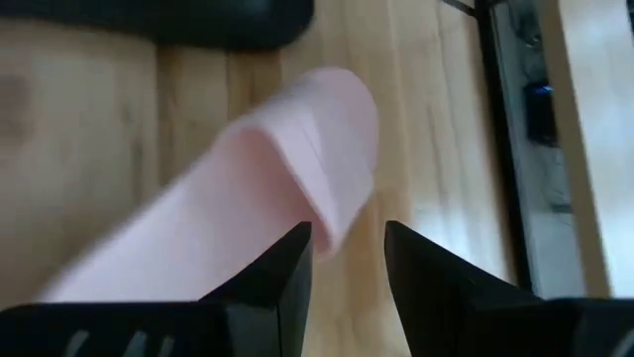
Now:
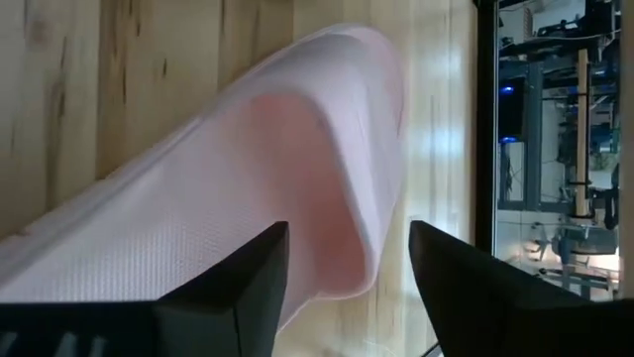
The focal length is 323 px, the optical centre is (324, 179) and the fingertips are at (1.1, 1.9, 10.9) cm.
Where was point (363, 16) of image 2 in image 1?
[342, 58]
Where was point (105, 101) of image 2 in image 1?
[161, 147]
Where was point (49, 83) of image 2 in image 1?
[132, 142]
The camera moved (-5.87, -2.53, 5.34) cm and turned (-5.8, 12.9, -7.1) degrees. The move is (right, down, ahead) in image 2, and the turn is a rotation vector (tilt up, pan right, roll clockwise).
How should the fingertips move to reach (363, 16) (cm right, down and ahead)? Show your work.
Match in image 1: (342, 58)
Lens distortion: small
Without the rotation = (342, 58) rotated by (5.8, -12.9, 7.1) degrees = (286, 17)
Disparity in x = 286 - 363 = -77 px
Pixels from centre = 286 - 324 = -38 px
Depth = (focal length · move right - pixels from centre · move ahead) / disparity = (323 · (-5.87) - (-38) · 5.34) / (-77) = (-1896.01 - (-202.92)) / (-77) = -1693.09 / (-77) = 22.0 cm
Right of the camera ≈ 2.7 cm
Down from the camera ≈ -11.2 cm
From the fingertips = (right, down, depth) - fingertips = (2.7, -11.2, 22.0) - (1.1, 1.9, 10.9) = (1.6, -13.1, 11.1) cm
Between the fingers? no
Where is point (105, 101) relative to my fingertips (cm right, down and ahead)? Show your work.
Match in image 1: (161, 147)
Lens distortion: small
Without the rotation = (161, 147) rotated by (5.8, -12.9, 7.1) degrees = (60, 77)
Disparity in x = 60 - 105 = -45 px
Pixels from centre = 60 - 324 = -264 px
Depth = (focal length · move right - pixels from centre · move ahead) / disparity = (323 · (-5.87) - (-264) · 5.34) / (-45) = (-1896.01 - (-1409.76)) / (-45) = -486.25 / (-45) = 10.8 cm
Right of the camera = (x - centre x) · depth / focal length = (105 - 324) · 10.8 / 323 = -7.3 cm
Down from the camera = (y - centre y) · depth / focal length = (101 - 179) · 10.8 / 323 = -2.6 cm
From the fingertips = (right, down, depth) - fingertips = (-7.3, -2.6, 10.8) - (1.1, 1.9, 10.9) = (-8.4, -4.5, -0.1) cm
Between the fingers? no
